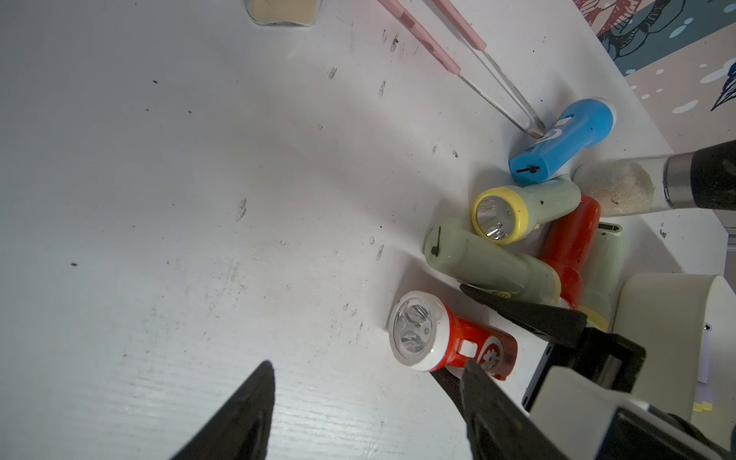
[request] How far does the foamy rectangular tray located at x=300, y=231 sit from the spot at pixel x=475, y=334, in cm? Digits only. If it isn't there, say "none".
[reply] none
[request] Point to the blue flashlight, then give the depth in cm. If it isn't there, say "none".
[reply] x=565, y=147, 24.0 centimeters
